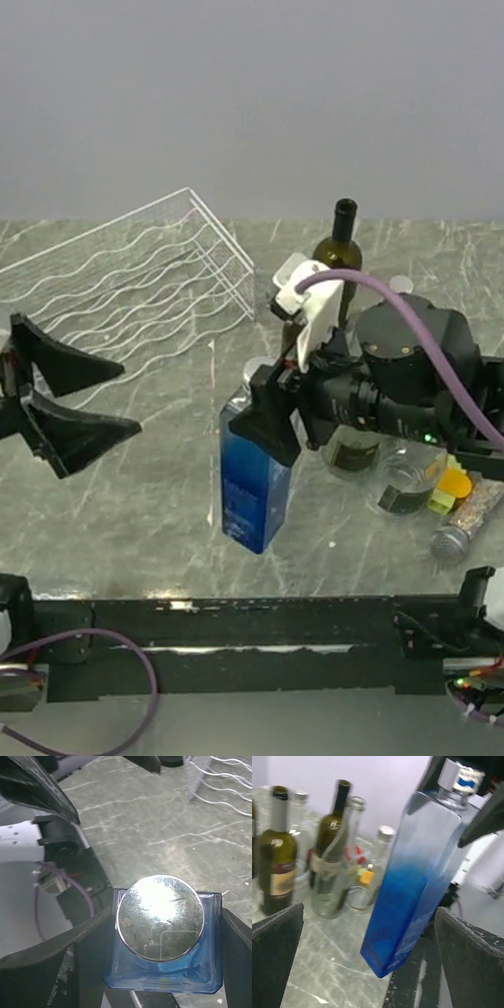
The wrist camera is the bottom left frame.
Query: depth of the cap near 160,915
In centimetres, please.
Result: 9.4 centimetres.
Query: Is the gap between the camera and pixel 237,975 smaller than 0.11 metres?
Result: Yes.
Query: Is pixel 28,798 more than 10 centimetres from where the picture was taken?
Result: Yes.
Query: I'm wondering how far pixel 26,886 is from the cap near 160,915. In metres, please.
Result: 0.611 metres.
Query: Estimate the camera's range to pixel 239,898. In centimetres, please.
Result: 48.9 centimetres.
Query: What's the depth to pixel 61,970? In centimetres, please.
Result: 8.3 centimetres.
